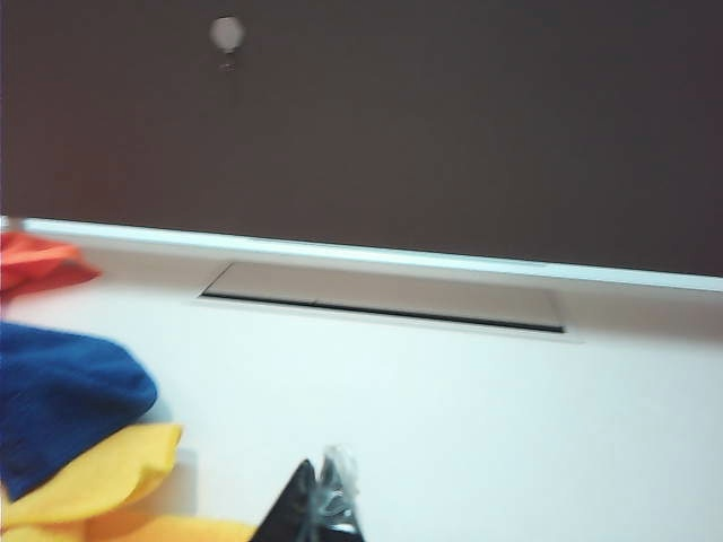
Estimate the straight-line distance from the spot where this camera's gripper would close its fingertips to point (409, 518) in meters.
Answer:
0.232

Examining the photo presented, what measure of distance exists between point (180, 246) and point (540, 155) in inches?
17.90

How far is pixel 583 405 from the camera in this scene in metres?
0.402

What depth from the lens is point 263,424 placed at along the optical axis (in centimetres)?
36.6

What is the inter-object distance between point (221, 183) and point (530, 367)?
409 mm

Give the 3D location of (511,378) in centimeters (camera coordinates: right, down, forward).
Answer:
(12.0, 9.2, 43.0)

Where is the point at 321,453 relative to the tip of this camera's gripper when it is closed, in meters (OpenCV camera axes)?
(-0.022, 0.085, 0.247)

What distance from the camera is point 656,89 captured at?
517 millimetres

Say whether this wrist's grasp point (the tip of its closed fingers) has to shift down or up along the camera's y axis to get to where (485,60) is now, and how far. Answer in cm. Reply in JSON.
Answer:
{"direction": "up", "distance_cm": 25.1}

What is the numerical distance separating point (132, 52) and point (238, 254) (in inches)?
10.02

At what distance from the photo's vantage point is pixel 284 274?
599mm

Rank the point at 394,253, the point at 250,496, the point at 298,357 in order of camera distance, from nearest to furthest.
the point at 250,496
the point at 298,357
the point at 394,253

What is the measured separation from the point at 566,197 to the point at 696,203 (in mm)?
136

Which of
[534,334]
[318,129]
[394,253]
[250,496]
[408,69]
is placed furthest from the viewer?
[394,253]

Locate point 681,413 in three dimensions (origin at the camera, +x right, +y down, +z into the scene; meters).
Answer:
(0.241, 0.111, 0.396)

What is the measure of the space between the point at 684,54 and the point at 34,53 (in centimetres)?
69.4

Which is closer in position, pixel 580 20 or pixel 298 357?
pixel 298 357

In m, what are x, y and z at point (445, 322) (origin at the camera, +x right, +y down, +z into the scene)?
(0.078, 0.053, 0.513)

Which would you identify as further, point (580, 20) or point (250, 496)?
point (580, 20)

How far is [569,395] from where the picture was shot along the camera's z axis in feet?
1.351

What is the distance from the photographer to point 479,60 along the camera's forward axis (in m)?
0.528

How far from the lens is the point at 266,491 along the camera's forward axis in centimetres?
31.1

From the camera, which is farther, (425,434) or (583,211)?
(583,211)

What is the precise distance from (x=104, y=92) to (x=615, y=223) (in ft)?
1.970

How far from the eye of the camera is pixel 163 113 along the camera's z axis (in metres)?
0.595

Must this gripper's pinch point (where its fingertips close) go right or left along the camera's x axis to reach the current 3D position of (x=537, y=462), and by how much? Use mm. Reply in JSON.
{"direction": "right", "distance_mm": 122}

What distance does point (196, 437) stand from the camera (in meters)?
0.351
